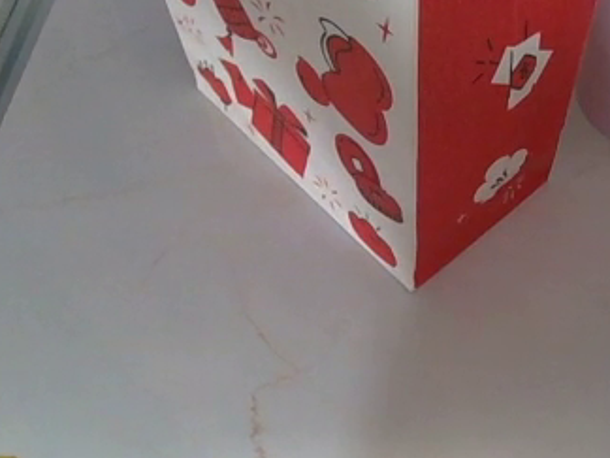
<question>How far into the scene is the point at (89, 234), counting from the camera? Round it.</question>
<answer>Estimated at 44 centimetres.</answer>
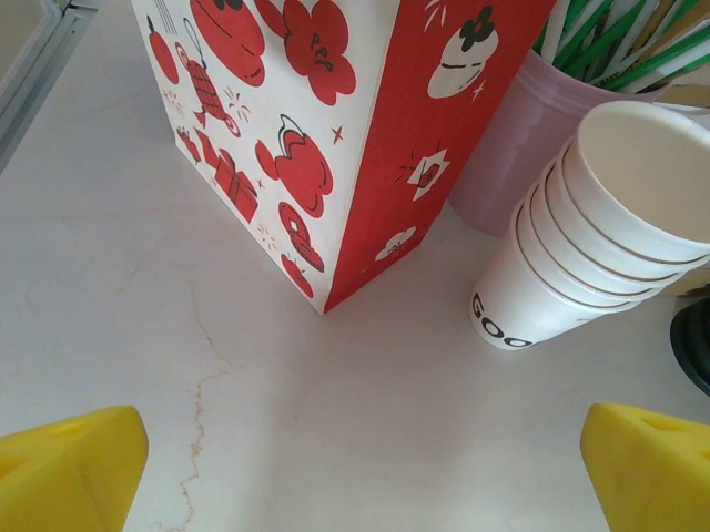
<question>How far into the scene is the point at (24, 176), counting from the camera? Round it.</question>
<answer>Estimated at 35 centimetres.</answer>
